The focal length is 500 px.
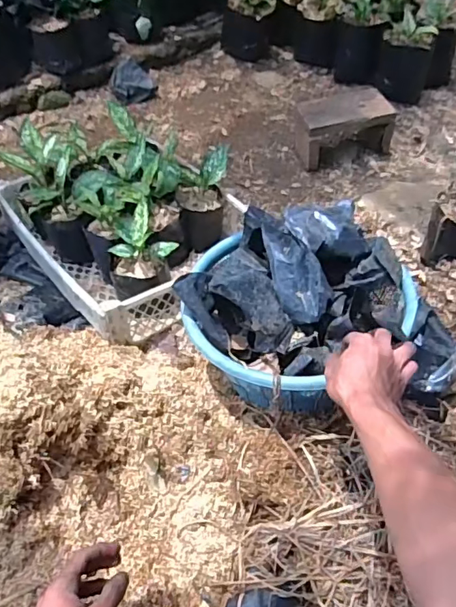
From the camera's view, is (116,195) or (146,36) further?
(146,36)

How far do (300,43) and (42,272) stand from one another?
48.67 inches

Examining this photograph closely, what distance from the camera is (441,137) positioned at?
1.52m

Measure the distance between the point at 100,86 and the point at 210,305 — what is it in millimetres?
1117

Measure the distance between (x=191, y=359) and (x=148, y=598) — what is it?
41.0 cm

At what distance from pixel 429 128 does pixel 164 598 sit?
4.803ft

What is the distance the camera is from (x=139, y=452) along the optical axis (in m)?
0.77

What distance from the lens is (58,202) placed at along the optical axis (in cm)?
109.6

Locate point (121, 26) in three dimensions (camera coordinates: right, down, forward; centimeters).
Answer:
(-32.8, -85.7, 171.1)

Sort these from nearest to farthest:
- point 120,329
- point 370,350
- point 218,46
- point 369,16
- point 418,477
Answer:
point 418,477 → point 370,350 → point 120,329 → point 369,16 → point 218,46

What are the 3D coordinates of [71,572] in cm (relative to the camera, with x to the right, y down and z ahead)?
(-15.9, 27.5, 49.6)

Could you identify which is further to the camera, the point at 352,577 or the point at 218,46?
the point at 218,46

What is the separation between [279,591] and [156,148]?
102.4 cm

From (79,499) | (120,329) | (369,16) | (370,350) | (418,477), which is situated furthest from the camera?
(369,16)

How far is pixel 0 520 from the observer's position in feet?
2.16

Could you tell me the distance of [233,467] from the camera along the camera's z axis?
0.75m

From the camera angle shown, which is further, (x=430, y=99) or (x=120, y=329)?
(x=430, y=99)

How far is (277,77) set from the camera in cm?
175.8

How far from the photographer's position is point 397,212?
49.98 inches

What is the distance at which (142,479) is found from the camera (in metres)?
0.76

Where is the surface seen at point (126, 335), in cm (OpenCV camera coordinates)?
(-18.7, 6.2, 94.2)

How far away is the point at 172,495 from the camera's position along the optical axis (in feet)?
2.46

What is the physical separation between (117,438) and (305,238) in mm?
421
